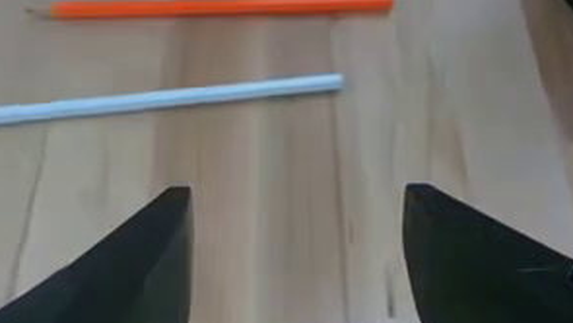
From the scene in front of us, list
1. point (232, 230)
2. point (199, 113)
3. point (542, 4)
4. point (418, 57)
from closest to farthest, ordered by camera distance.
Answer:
1. point (232, 230)
2. point (199, 113)
3. point (418, 57)
4. point (542, 4)

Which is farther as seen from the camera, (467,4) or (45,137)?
(467,4)

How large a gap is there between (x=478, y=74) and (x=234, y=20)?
0.385 feet

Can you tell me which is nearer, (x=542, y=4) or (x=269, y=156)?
(x=269, y=156)

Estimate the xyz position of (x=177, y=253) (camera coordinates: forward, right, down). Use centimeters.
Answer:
(8.6, -1.5, 1.2)

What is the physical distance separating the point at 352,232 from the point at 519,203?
73 mm

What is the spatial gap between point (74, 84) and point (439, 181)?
16.2 centimetres

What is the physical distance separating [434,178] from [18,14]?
201 millimetres

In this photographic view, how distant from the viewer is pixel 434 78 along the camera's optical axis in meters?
0.294

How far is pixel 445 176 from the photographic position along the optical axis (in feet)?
0.893

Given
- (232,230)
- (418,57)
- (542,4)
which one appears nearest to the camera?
(232,230)

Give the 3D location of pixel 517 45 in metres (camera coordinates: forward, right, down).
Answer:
(0.310, 0.111, -0.056)

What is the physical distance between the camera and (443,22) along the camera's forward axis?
31.1 cm

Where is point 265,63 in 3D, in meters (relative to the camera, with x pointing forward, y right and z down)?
(0.286, -0.010, -0.045)

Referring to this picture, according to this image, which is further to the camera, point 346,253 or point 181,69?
point 181,69

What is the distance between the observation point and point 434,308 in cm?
9.6

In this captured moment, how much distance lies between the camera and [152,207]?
0.095 metres

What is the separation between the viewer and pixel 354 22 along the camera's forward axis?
0.996ft

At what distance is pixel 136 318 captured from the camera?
0.067m

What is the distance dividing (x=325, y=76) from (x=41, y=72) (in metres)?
0.126

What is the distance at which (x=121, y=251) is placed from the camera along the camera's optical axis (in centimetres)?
7.8

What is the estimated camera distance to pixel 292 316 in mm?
238

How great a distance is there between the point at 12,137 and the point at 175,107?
0.226ft
